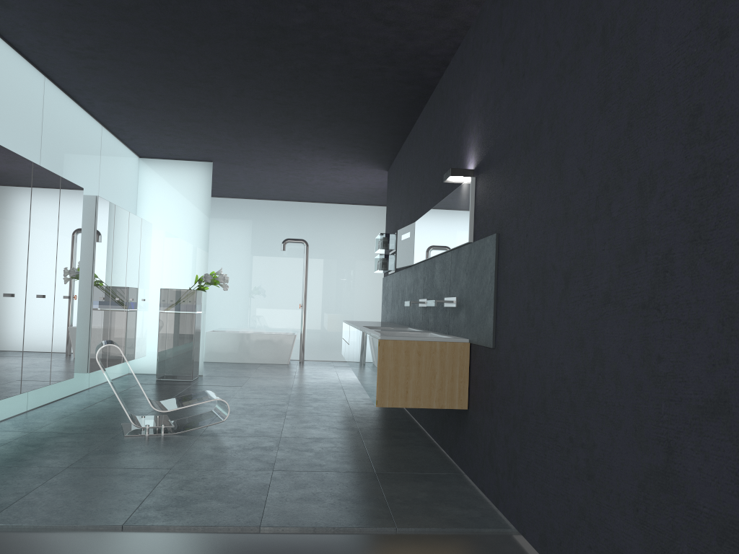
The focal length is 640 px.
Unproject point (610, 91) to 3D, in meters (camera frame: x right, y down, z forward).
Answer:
(1.07, -0.89, 2.84)

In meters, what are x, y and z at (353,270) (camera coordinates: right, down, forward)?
(-0.37, -0.48, 15.33)

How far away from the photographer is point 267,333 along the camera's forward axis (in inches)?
556

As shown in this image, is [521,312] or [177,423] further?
[177,423]

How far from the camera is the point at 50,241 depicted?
6.58 metres

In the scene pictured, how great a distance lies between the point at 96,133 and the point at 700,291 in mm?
8727

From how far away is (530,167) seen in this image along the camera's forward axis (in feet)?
12.7

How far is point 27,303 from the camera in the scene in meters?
6.11

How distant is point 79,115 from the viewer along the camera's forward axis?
8.33 m

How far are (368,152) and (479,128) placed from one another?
526 cm

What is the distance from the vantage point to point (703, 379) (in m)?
2.08

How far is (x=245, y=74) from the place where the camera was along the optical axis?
6.96 meters

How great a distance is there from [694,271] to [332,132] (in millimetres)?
7480

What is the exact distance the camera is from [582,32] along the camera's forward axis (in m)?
3.17

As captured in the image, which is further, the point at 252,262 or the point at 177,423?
the point at 252,262

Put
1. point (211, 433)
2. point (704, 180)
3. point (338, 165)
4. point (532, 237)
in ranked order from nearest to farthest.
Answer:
point (704, 180) → point (532, 237) → point (211, 433) → point (338, 165)

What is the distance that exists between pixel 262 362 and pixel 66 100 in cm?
735

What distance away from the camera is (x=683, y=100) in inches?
89.5

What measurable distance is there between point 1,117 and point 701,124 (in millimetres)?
6364

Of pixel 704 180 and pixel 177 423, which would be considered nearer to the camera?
pixel 704 180

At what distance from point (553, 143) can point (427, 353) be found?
2.11 meters

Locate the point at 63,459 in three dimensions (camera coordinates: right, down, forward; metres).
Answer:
(-2.44, 1.34, 5.11)

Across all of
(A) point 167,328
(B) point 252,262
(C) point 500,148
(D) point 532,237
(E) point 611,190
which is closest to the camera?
(E) point 611,190
